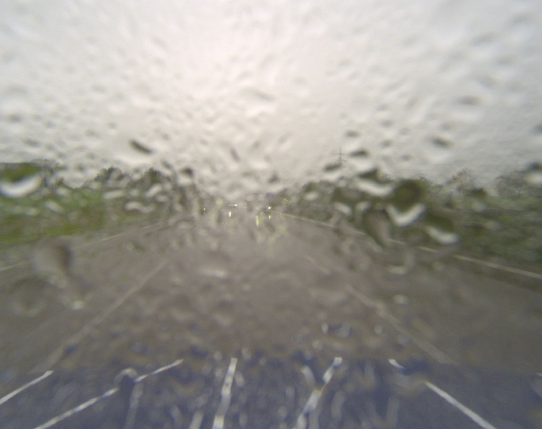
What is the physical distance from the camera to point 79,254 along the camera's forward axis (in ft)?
31.9

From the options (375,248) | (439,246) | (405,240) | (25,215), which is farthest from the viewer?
(25,215)

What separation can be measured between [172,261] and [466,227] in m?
8.70

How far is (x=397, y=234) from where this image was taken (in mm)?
12943

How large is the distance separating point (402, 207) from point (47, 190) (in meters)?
18.7

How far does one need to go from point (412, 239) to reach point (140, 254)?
9.79 metres

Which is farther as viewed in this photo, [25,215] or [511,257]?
[25,215]

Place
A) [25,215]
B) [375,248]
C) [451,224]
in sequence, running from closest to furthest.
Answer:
1. [451,224]
2. [375,248]
3. [25,215]

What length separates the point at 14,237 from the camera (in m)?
15.3

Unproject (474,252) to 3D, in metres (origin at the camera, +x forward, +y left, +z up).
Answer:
(9.52, -5.62, -1.04)

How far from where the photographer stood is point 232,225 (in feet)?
9.26

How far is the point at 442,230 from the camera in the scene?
10.9 metres

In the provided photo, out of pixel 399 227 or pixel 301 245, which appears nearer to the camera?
pixel 301 245

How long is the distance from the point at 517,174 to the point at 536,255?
87.4 metres

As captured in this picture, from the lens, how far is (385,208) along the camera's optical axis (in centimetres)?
1486

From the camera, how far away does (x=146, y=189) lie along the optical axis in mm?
49612

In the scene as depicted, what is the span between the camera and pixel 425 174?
84.9 meters

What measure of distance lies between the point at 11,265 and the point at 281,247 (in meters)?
8.16

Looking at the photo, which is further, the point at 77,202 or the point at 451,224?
the point at 77,202

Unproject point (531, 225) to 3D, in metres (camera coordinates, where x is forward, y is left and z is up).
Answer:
(8.86, -6.60, -0.25)

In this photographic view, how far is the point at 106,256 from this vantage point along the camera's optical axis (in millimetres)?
9292

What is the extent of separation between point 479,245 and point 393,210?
5.38 metres

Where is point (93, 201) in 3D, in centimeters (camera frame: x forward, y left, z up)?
(3330, 2062, 143)
